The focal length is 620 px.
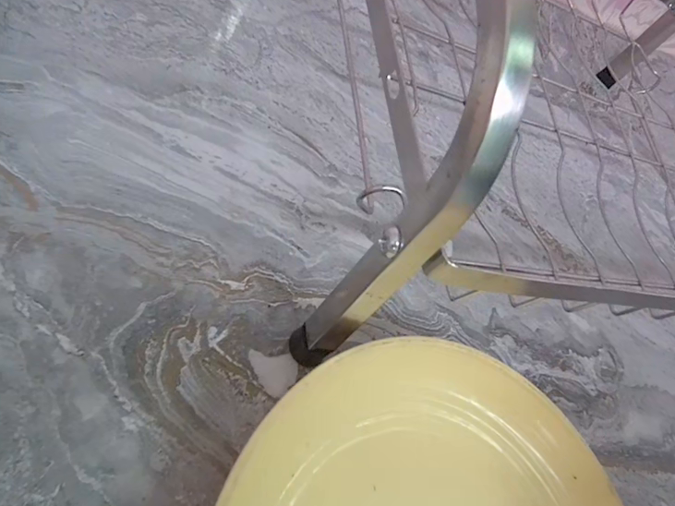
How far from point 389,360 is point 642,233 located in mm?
283

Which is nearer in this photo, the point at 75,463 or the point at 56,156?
the point at 75,463

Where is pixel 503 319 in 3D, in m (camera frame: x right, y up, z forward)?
(0.091, -0.033, 0.327)

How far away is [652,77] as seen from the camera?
1.880 ft

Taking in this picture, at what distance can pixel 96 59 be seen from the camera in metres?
0.27

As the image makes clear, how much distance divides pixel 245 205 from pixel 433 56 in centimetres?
19.3

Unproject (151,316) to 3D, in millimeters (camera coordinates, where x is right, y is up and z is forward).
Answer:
(-67, -22, 237)

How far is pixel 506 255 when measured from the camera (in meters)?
0.35

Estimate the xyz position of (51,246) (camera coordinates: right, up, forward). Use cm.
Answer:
(-10.0, 0.3, 23.1)

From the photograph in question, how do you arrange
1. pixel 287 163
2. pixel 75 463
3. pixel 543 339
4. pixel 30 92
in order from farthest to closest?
pixel 543 339 → pixel 287 163 → pixel 30 92 → pixel 75 463

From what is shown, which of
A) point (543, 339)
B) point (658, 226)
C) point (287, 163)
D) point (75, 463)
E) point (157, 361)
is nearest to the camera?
point (75, 463)

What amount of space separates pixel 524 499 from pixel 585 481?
0.03 metres

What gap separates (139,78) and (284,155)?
0.232 feet

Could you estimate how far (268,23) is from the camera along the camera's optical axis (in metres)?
0.34

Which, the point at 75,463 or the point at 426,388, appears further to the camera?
the point at 426,388

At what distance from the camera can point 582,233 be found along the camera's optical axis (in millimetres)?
400

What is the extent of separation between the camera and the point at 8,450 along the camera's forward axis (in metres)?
0.20

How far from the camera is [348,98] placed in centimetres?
34.4

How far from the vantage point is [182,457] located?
0.726 feet

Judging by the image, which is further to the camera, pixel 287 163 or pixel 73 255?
pixel 287 163

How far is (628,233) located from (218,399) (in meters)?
0.32

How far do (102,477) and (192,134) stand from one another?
0.455 feet

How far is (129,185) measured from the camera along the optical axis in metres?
0.26
